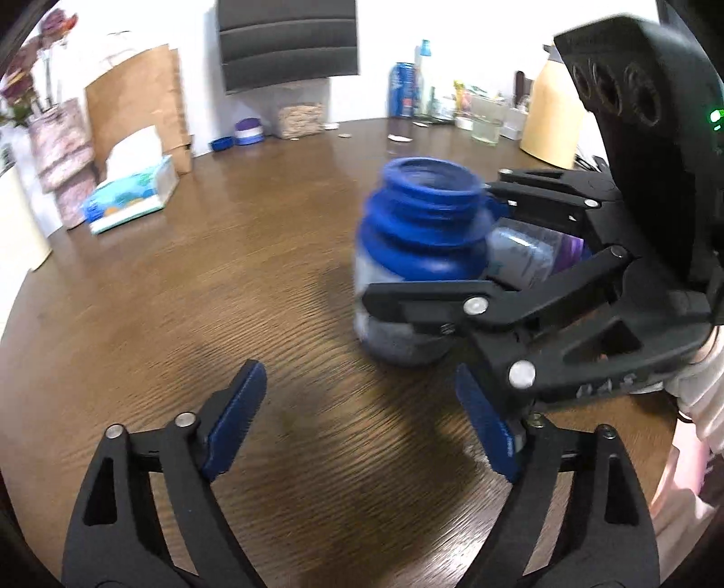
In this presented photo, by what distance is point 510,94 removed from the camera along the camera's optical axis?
2.541 feet

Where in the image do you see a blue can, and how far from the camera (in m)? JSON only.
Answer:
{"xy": [402, 88], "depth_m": 0.574}

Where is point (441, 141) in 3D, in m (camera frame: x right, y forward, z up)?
(0.160, 0.480, 0.289)

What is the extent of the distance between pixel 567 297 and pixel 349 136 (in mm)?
508

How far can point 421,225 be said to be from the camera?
9.6 cm

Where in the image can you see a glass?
(487,129)

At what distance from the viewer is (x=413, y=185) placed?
0.299 ft

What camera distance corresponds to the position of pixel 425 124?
1.938 ft

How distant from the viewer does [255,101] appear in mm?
467

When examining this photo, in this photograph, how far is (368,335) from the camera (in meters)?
0.145

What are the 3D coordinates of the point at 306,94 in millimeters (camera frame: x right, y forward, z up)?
(-103, 430, 368)

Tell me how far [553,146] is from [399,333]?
23.34 inches

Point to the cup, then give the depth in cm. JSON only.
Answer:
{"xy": [420, 244], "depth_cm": 9.7}

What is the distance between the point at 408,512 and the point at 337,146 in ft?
1.587

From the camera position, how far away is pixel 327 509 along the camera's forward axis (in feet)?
0.314

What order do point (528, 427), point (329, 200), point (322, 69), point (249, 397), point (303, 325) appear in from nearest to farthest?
1. point (528, 427)
2. point (249, 397)
3. point (303, 325)
4. point (329, 200)
5. point (322, 69)

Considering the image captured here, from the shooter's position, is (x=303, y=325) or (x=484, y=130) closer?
(x=303, y=325)

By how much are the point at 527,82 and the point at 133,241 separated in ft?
4.001

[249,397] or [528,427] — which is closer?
[528,427]

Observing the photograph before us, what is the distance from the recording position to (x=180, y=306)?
0.179 meters
